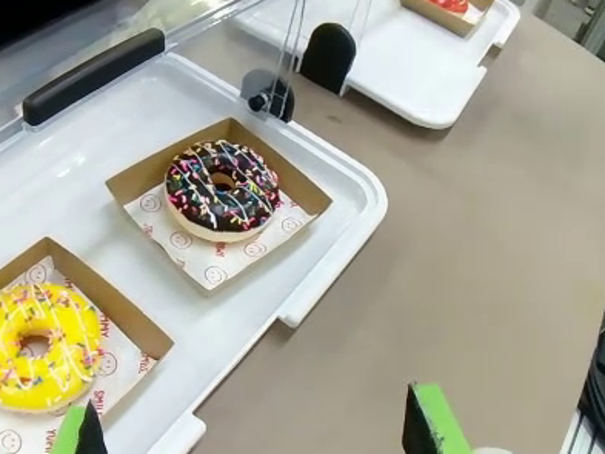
Input: How far is the yellow sprinkled donut at x=34, y=347 from the chocolate sprinkled donut at x=222, y=185, in inches? Just the number.
Output: 7.7
Input: From this vantage point, how far off is the spot at x=156, y=227, in inches? Just the number.
Output: 17.3
Input: Is distance camera to the chocolate sprinkled donut at x=222, y=185 smaller than 10 inches? Reply YES or NO.
Output: NO.
Input: Between the spot at x=150, y=222 and the yellow sprinkled donut at x=34, y=347, which is nearer the lens?
Output: yellow sprinkled donut at x=34, y=347
Input: i need the depth for the spot at x=102, y=387
(Unit: inches) Just the number.
Output: 13.8
Input: the depth at the spot at x=453, y=171, in inches? Just the number.
Output: 23.1
Input: How far does the camera sit from the spot at x=203, y=425, in inches? Just the number.
Output: 13.3
